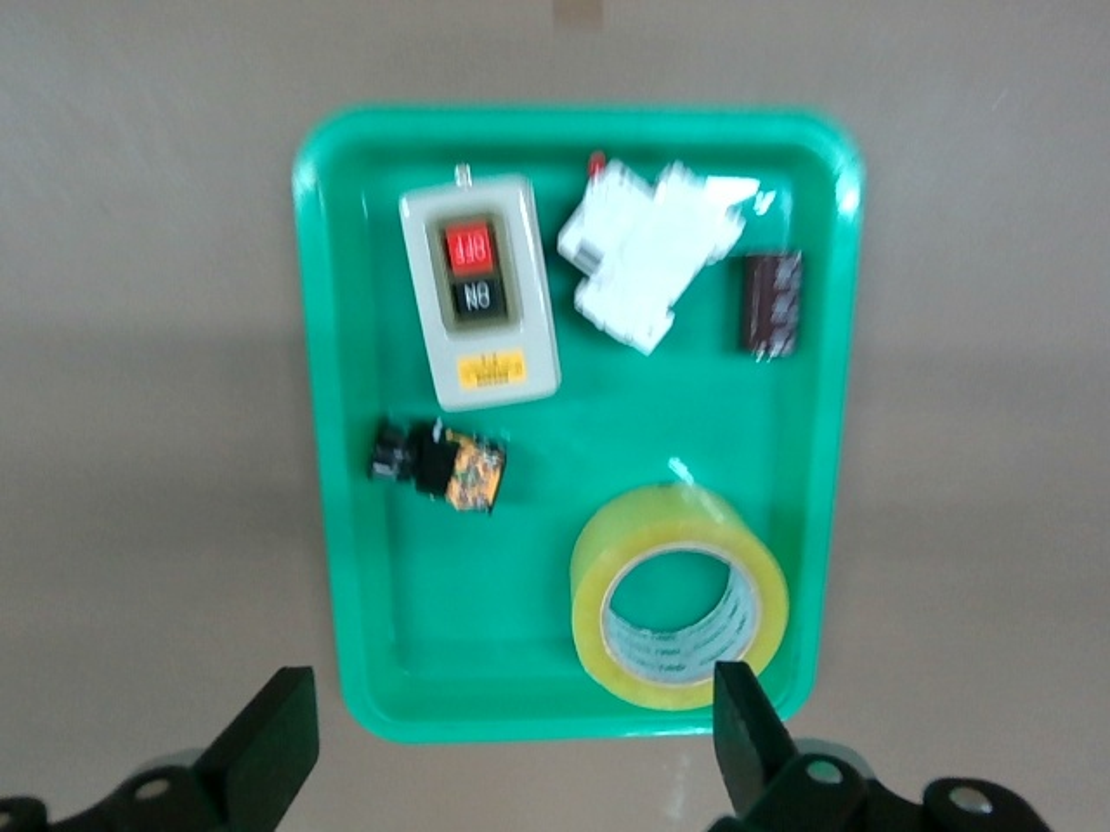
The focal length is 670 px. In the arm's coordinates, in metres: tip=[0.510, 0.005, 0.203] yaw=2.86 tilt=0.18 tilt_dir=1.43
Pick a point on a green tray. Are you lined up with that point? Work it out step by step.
Green tray: pixel (453, 602)
Going straight down, the gripper lands at: (531, 439)
Error right in the picture ≈ -0.048 m
Error up in the picture ≈ -0.096 m
Picture right, in the arm's axes = (cos(yaw), sin(yaw)) = (cos(2.86), sin(2.86)) = (-0.961, 0.278)
Picture up, in the arm's axes = (-sin(yaw), cos(yaw)) = (-0.278, -0.961)
Move = error right · picture right + error up · picture up = -0.048 · (-0.961, 0.278) + (-0.096) · (-0.278, -0.961) = (0.073, 0.079) m
Goal = tip + move = (0.510, 0.005) + (0.073, 0.079) = (0.583, 0.084) m
Length of the move = √(0.073² + 0.079²) = 0.108 m
Lined up (within 0.02 m)? 0.108 ≥ 0.02, so no
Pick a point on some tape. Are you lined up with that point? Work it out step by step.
Tape: pixel (652, 668)
Going straight down, the gripper lands at: (531, 439)
Error right in the picture ≈ 0.062 m
Error up in the picture ≈ -0.121 m
Picture right, in the arm's axes = (cos(yaw), sin(yaw)) = (cos(2.86), sin(2.86)) = (-0.961, 0.278)
Picture up, in the arm's axes = (-sin(yaw), cos(yaw)) = (-0.278, -0.961)
Move = error right · picture right + error up · picture up = 0.062 · (-0.961, 0.278) + (-0.121) · (-0.278, -0.961) = (-0.026, 0.134) m
Goal = tip + move = (0.510, 0.005) + (-0.026, 0.134) = (0.484, 0.139) m
Length of the move = √((-0.026)² + 0.134²) = 0.136 m
Lined up (within 0.02 m)? 0.136 ≥ 0.02, so no
